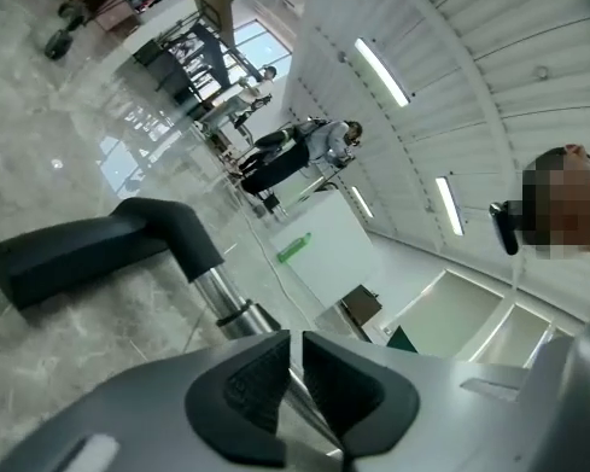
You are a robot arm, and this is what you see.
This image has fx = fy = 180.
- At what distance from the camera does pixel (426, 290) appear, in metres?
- Close to 3.427m.
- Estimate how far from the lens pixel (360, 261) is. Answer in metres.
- It's about 1.289m away.
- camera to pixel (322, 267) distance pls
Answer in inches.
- 49.0in, roughly.
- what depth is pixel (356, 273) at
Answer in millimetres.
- Somewhere near 1305mm.
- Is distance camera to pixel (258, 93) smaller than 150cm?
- no
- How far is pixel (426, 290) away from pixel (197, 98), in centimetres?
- Roughly 568.9cm.
